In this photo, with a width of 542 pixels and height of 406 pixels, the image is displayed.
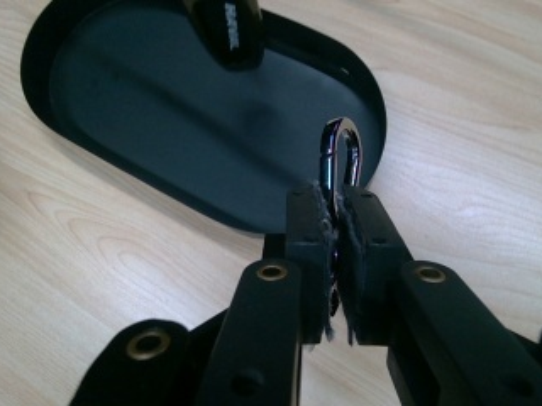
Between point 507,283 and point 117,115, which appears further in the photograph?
point 117,115

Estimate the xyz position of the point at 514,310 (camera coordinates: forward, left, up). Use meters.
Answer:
(0.224, -0.156, -0.069)

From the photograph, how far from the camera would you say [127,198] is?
29.3 centimetres

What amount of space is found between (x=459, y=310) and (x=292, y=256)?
0.035m

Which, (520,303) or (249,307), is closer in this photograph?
(249,307)

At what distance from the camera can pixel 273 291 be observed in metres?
0.068

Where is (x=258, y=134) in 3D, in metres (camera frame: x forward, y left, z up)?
(0.285, 0.009, 0.053)

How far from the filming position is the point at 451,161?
253 mm

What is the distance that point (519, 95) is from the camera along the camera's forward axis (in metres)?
0.256

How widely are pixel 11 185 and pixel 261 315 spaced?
0.328 meters

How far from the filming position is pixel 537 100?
0.253 metres

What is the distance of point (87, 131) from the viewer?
31.2cm

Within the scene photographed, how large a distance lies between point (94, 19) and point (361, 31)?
233 mm

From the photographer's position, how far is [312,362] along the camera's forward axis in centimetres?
24.1

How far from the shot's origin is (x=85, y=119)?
1.033 ft

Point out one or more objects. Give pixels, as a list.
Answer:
- small silver metal clip (341, 156)

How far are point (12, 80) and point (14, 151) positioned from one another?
6.8 centimetres
